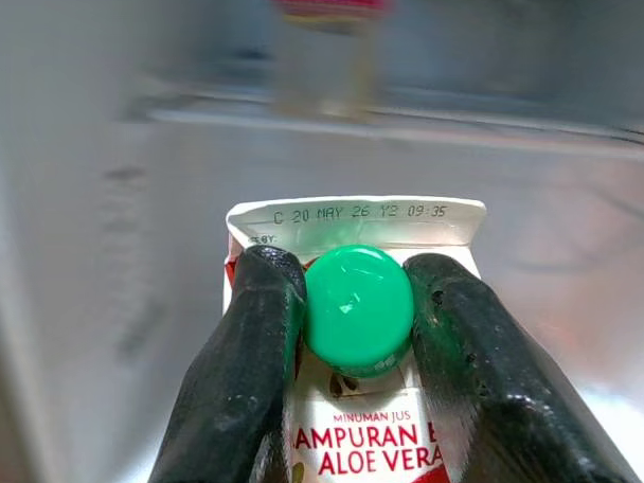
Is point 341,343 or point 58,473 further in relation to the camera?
point 58,473

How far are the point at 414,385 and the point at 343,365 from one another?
22 millimetres

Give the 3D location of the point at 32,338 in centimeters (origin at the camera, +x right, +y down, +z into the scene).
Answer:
(-12.2, 4.1, 17.7)

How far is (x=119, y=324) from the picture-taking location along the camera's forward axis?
247mm

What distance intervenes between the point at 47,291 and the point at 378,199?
155mm

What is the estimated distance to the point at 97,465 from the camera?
0.223m

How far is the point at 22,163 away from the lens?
0.519ft

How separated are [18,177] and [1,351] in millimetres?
68

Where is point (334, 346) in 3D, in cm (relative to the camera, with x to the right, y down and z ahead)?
(0.2, 2.2, 8.8)

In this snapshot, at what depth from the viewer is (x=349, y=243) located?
4.41 inches

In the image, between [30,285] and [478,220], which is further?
[30,285]

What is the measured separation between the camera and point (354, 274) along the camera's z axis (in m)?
0.093

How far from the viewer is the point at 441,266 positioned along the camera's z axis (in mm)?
91

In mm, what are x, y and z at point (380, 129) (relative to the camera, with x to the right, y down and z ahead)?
(32, -61, 234)

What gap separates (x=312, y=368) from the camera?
99 millimetres

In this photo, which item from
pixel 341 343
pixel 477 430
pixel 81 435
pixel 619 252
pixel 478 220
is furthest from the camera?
pixel 619 252

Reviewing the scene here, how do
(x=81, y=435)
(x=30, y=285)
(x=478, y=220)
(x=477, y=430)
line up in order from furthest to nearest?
1. (x=81, y=435)
2. (x=30, y=285)
3. (x=478, y=220)
4. (x=477, y=430)

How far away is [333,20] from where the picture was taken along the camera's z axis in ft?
0.712

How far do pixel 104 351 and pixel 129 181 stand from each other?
96 mm

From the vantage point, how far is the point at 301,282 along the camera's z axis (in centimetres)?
9.0

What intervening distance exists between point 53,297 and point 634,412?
0.350 meters

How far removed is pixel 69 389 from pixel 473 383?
0.693 ft

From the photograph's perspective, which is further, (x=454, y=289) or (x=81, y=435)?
(x=81, y=435)
